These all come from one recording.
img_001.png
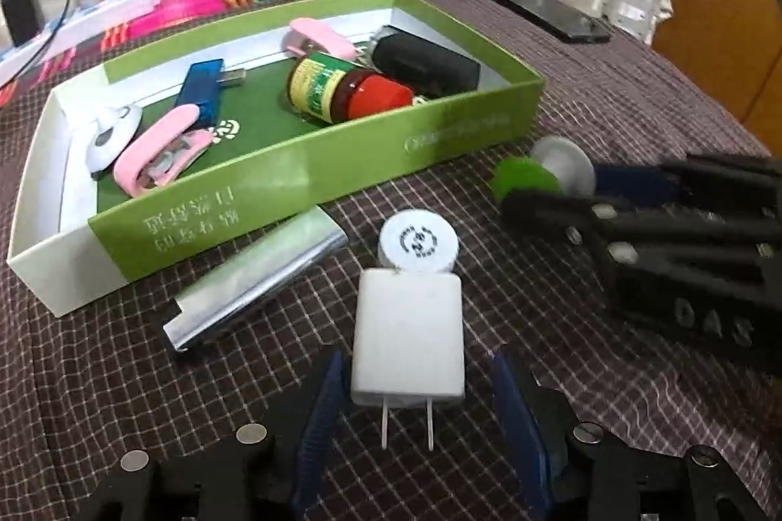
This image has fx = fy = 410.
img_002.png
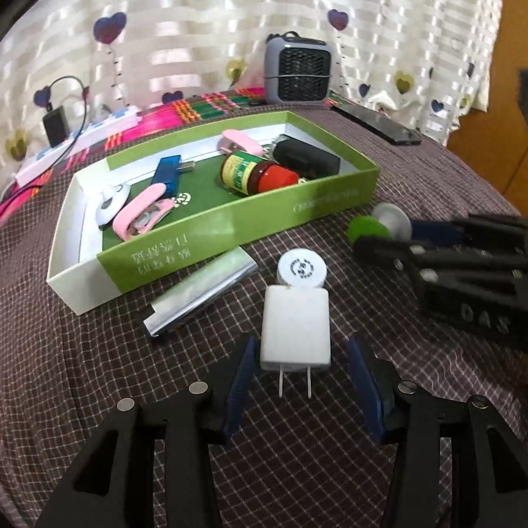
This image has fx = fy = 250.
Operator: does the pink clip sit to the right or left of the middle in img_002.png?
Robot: left
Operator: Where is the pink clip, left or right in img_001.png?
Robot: left
